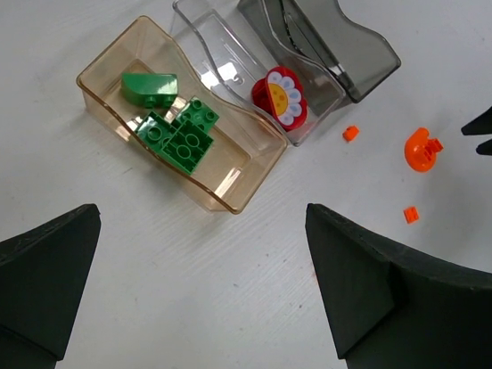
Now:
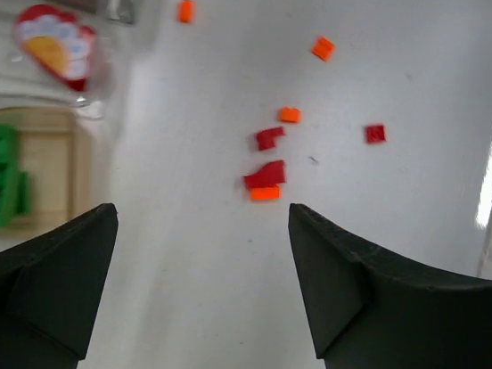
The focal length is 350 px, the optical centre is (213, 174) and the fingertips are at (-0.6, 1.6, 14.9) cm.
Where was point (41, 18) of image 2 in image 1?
[286, 77]
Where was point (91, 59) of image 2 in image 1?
[296, 119]
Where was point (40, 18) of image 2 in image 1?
[286, 77]
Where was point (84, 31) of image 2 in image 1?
[303, 102]
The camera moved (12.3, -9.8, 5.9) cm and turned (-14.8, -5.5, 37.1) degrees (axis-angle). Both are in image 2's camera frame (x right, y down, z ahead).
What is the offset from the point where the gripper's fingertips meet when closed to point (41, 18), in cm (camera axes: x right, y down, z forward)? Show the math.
Same point in image 1: (286, 77)
Lens distortion: small
Without the rotation = (286, 77) rotated by (14.8, 5.5, -37.1) degrees = (215, -68)
Shift in x = 215 - 41 = 174 px
Pixels from centre = 215 - 213 = 2 px
Depth = (focal length · move right - pixels from centre · move ahead) / shift = (350 · 12.3 - 2 · 5.9) / 174 = (4305 - 11.8) / 174 = 4293.2 / 174 = 24.7 cm
Right of the camera ≈ -12.3 cm
Down from the camera ≈ -11.2 cm
From the fingertips = (right, down, depth) - fingertips = (-12.3, -11.2, 24.7) - (-0.6, 1.6, 14.9) = (-11.7, -12.8, 9.8) cm
Is that point where the fingertips would close? no
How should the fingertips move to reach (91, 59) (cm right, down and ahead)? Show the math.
Same point in image 1: (296, 119)
Lens distortion: small
Without the rotation = (296, 119) rotated by (14.8, 5.5, -37.1) degrees = (253, -33)
Shift in x = 253 - 91 = 162 px
Pixels from centre = 253 - 213 = 40 px
Depth = (focal length · move right - pixels from centre · move ahead) / shift = (350 · 12.3 - 40 · 5.9) / 162 = (4305 - 236) / 162 = 4069 / 162 = 25.1 cm
Right of the camera ≈ -8.9 cm
Down from the camera ≈ -8.3 cm
From the fingertips = (right, down, depth) - fingertips = (-8.9, -8.3, 25.1) - (-0.6, 1.6, 14.9) = (-8.3, -9.9, 10.2) cm
Is that point where the fingertips would close? no
